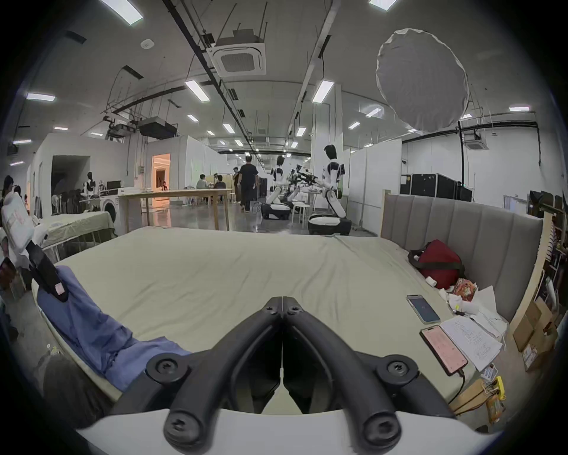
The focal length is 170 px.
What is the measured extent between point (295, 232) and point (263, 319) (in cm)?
297.9

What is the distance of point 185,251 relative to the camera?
2.435 ft

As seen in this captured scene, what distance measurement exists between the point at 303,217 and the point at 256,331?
356.6 cm

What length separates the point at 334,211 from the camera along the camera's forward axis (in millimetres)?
2705

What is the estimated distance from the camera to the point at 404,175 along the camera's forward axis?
373.5 cm

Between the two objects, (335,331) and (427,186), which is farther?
(427,186)

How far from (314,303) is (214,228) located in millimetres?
3198

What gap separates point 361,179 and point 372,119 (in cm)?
534.3

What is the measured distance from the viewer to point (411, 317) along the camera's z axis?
1.138ft

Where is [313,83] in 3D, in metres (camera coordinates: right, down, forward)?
(1.113, -5.488, 4.811)

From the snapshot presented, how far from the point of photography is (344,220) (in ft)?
8.406

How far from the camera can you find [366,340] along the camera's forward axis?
299 mm

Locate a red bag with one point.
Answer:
[437,261]

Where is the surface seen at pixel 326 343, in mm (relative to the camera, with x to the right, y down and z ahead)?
(19, 53, 63)

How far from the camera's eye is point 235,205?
21.270 feet

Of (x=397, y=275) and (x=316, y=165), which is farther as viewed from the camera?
(x=316, y=165)

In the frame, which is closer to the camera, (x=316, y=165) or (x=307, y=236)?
(x=307, y=236)

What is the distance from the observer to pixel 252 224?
11.617 ft
